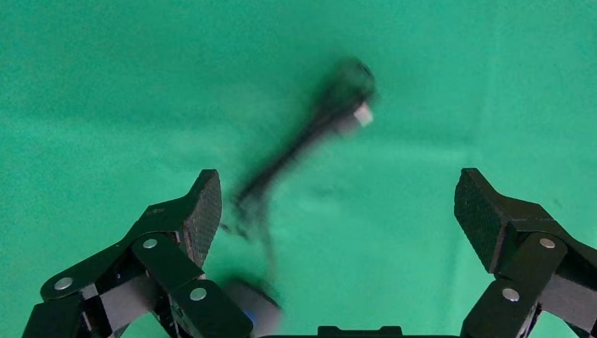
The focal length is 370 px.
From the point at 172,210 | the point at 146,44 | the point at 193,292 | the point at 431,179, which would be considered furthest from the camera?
the point at 431,179

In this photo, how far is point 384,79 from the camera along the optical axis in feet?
0.87

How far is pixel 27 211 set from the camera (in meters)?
0.24

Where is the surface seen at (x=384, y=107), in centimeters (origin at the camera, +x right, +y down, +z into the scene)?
(6.4, -4.6, 26.9)

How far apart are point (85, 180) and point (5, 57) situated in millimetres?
83

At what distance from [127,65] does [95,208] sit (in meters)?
0.09

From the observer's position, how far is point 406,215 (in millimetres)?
288

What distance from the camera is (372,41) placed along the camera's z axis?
0.26 m

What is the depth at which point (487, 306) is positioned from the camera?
0.248 ft

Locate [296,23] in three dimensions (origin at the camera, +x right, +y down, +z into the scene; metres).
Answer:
(-0.001, -0.098, 0.247)

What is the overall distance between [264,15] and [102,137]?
0.13m

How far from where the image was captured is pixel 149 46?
233mm

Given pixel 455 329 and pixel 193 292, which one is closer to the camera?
pixel 193 292

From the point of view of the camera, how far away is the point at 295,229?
27.3 cm

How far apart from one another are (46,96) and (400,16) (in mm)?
238

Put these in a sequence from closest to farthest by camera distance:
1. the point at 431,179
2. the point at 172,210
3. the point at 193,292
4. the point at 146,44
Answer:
the point at 193,292 < the point at 172,210 < the point at 146,44 < the point at 431,179

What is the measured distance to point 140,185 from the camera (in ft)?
0.81

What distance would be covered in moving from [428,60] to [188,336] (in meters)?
0.25

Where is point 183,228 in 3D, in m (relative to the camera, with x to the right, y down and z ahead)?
(-0.034, 0.017, 0.111)

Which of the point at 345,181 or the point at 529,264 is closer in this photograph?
the point at 529,264

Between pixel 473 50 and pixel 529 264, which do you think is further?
pixel 473 50

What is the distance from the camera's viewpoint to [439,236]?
0.30 metres

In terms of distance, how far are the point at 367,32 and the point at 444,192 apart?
13.9cm
